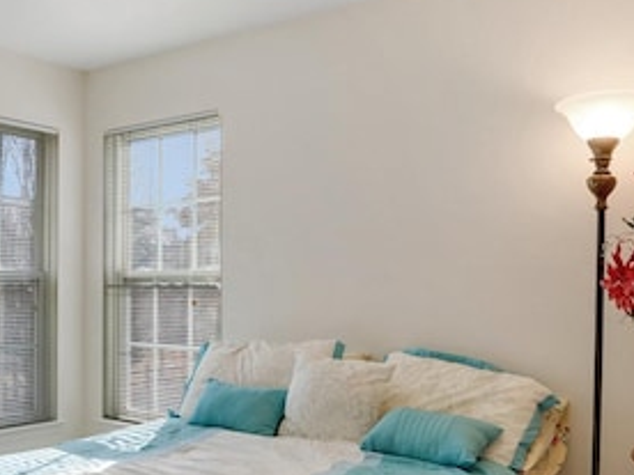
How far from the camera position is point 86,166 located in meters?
4.39

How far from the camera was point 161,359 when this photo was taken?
4.12 metres

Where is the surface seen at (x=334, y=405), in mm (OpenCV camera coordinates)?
(59, 655, 2842)

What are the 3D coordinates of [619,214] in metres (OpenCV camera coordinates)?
(1.09, -0.08, 2.83)

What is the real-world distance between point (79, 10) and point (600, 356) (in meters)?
2.69

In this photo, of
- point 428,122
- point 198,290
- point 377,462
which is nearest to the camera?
point 377,462

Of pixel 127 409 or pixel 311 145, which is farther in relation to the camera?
pixel 127 409

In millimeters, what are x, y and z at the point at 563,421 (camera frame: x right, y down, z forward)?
(910, 692, 2826)

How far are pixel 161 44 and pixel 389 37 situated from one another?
131cm

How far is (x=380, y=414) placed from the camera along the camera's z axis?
9.39ft

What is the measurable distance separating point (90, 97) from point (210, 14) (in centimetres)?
124

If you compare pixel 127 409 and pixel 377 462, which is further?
pixel 127 409

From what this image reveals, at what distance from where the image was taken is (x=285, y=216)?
3.61 meters

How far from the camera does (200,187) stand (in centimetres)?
399

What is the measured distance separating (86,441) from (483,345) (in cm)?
166

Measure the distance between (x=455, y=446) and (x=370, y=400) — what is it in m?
0.45

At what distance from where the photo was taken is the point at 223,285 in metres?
3.81

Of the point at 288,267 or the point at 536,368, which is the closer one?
the point at 536,368

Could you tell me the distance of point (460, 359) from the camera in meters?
3.00

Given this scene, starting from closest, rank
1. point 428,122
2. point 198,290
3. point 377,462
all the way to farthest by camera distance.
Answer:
1. point 377,462
2. point 428,122
3. point 198,290

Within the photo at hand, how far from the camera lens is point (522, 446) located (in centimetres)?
260

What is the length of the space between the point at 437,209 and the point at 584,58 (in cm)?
79

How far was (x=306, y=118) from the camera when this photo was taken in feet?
11.7
